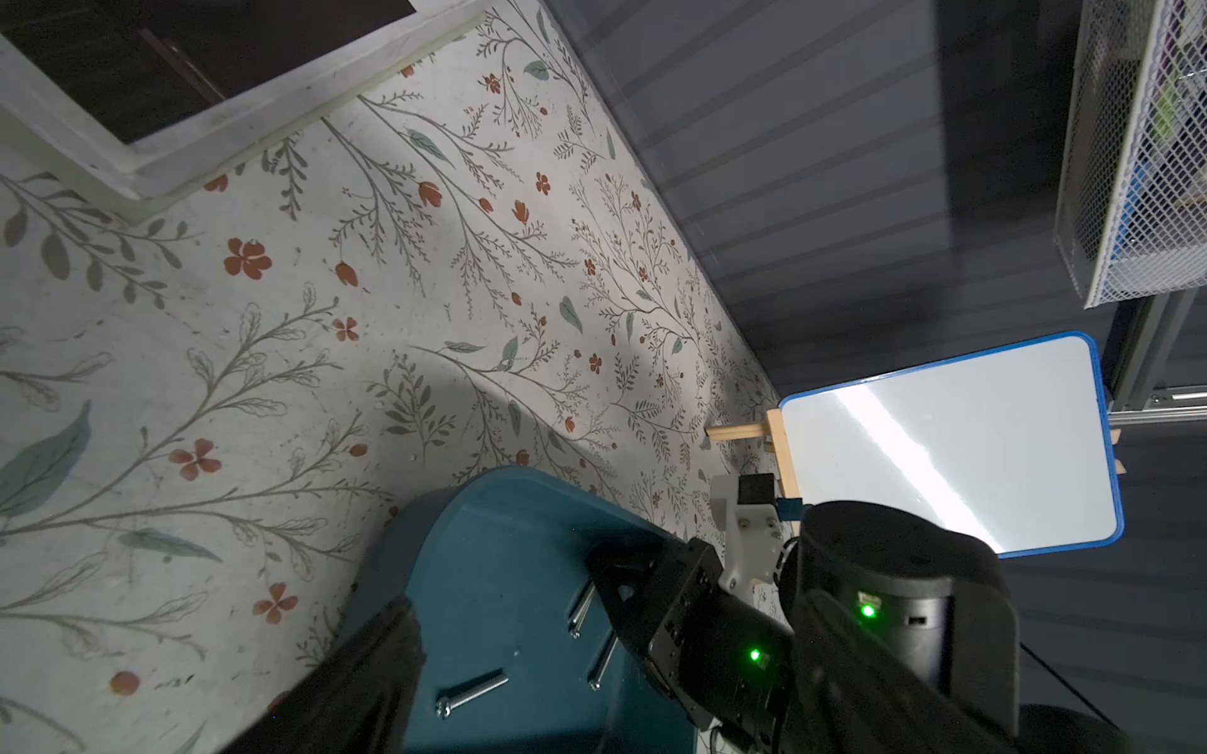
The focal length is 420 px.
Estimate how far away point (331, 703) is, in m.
0.066
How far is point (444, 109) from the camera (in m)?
0.268
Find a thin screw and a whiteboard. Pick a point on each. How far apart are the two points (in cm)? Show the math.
Thin screw: pixel (446, 702), depth ≈ 21.0 cm
Whiteboard: pixel (970, 441), depth ≈ 43.5 cm
Offset across the image ≈ 46.6 cm
Depth offset = 43.5 - 21.0 = 22.5 cm
Distance = √(offset across the image² + depth offset²) = √(46.6² + 22.5²) = 51.7 cm
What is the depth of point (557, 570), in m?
0.284
